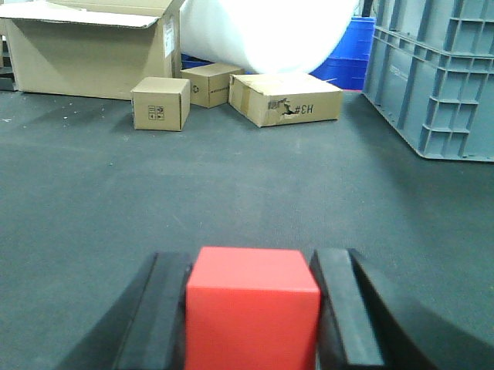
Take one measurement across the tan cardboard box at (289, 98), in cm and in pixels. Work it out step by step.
True span: about 31.7 cm
Opposite edges: (229, 102), (342, 96)
Span in the image = sqrt((342 - 229)^2 + (102 - 96)^2) = 113 px
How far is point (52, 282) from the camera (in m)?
0.46
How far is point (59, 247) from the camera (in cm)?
52.0
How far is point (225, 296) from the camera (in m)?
0.09
